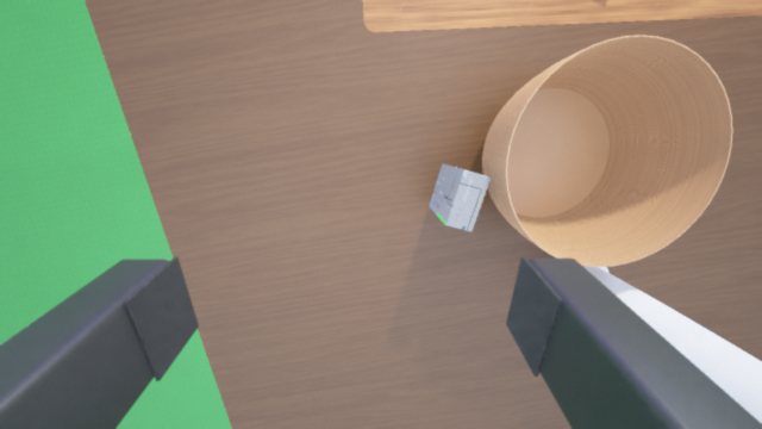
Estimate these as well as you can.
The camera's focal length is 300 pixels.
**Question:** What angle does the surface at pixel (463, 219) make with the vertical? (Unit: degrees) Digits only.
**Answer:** 90

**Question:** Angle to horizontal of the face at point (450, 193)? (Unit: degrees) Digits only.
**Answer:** 89

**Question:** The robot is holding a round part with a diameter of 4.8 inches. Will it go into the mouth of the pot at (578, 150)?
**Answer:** Yes.

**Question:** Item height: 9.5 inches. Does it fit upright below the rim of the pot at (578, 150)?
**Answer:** No.

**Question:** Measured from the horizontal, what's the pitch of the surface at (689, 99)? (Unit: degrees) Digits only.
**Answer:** 87

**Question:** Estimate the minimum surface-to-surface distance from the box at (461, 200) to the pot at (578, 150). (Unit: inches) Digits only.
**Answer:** 0.2

